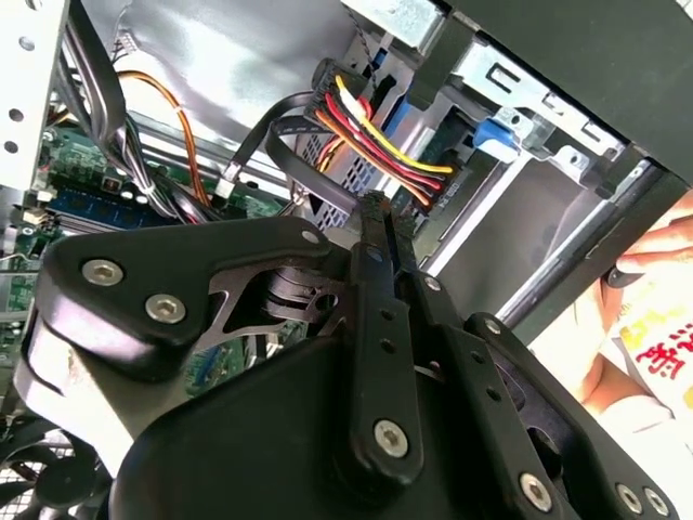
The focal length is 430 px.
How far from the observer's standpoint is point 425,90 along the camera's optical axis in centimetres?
12.9

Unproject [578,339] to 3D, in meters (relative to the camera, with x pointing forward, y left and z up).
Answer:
(0.441, -0.242, -0.085)

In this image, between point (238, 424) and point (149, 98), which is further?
point (149, 98)

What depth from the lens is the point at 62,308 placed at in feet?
0.21

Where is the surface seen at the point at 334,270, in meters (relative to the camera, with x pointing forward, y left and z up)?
(0.117, 0.003, -0.003)

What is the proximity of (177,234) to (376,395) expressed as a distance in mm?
51

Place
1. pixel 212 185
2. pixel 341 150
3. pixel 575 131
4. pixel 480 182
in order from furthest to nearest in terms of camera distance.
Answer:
pixel 212 185, pixel 341 150, pixel 480 182, pixel 575 131

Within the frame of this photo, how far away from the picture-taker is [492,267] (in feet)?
0.79

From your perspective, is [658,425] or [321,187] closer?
[321,187]

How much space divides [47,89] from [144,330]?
0.295 feet

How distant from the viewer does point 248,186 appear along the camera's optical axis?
31.1 cm

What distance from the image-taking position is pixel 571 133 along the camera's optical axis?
15.1 cm

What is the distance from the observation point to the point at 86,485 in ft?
1.02

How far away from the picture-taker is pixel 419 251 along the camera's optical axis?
18.9 cm

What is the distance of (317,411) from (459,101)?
0.426ft

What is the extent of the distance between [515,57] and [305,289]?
94 millimetres

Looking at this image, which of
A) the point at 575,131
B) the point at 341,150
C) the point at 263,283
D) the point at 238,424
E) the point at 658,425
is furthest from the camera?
the point at 658,425

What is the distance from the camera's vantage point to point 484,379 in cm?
8.5

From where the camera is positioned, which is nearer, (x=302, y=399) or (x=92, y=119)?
(x=302, y=399)

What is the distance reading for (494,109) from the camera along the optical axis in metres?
0.15

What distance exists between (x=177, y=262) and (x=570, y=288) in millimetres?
176

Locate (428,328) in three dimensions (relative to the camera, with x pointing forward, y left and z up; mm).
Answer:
(106, -21, -17)

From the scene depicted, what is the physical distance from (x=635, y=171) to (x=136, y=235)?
181mm
